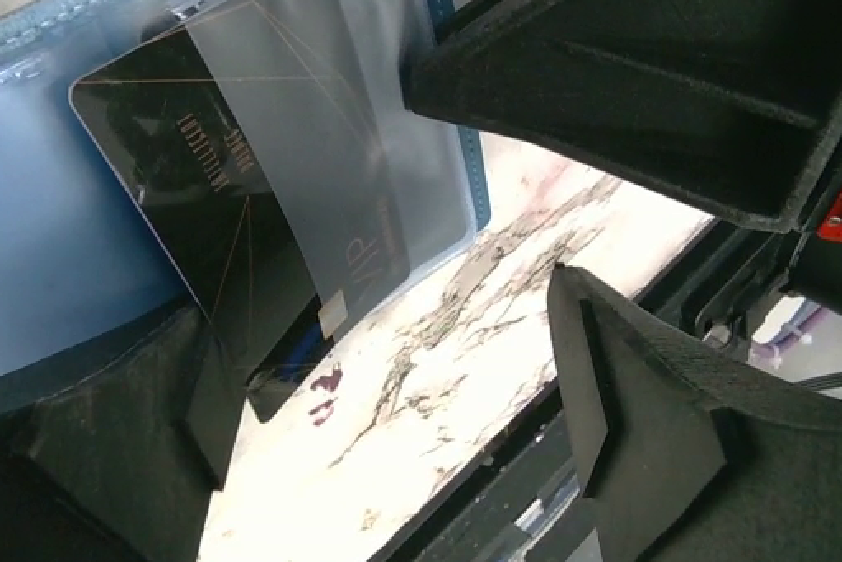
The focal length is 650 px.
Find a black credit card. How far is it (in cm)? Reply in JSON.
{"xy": [236, 129], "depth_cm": 12.1}
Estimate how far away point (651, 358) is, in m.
0.091
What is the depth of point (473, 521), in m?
0.283
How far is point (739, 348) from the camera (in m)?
0.368
